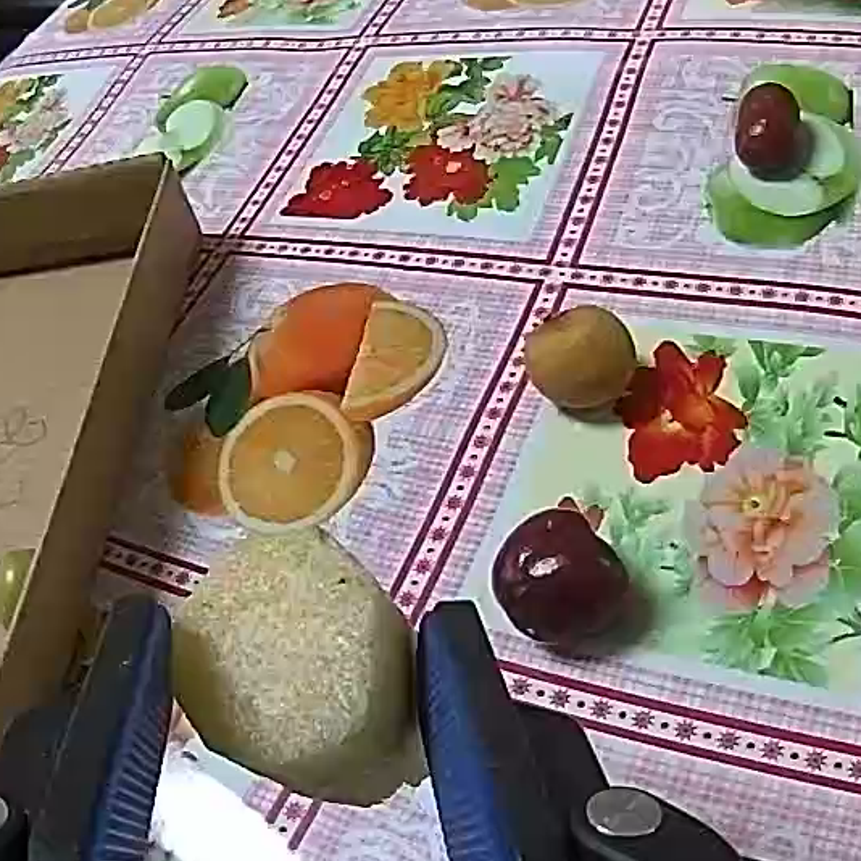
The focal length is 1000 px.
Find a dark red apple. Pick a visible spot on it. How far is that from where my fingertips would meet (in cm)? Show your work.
Where the fingertips would meet: pixel (296, 645), depth ≈ 12.9 cm
Dark red apple: pixel (561, 578), depth ≈ 19.6 cm
Ahead = object depth − fingertip depth = 19.6 − 12.9 = 6.7 cm
Right of the fingertips ≈ 5.5 cm
Down from the fingertips ≈ 0.6 cm
Distance = √(ahead² + right² + down²) = √(6.7² + 5.5² + 0.6²) = 8.7 cm
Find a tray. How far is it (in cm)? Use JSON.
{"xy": [5, 247], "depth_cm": 37.6}
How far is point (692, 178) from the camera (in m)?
0.285
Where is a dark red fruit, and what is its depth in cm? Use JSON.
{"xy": [766, 126], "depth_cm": 26.5}
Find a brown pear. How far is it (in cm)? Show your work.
Pixel: (581, 357)
Edges: (540, 324), (624, 393)
Apparent size = √((624 − 540)² + (393 − 324)²) = 109 px
Actual size ≈ 2.7 cm
Distance = focal length × actual size / apparent size = 1000 × 2.7 / 109 = 24.8 cm
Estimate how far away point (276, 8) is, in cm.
45.6
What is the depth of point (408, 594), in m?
0.231
